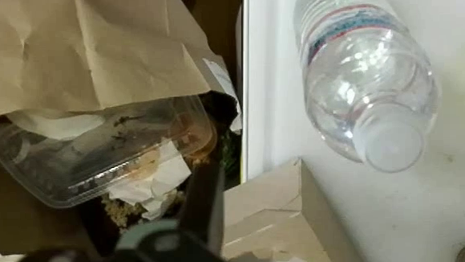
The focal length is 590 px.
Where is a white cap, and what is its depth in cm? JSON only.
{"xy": [390, 131], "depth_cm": 23.3}
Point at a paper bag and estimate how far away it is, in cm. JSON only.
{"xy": [76, 38], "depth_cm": 59.2}
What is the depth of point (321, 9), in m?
0.333
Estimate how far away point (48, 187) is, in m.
0.709
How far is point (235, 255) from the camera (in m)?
0.413
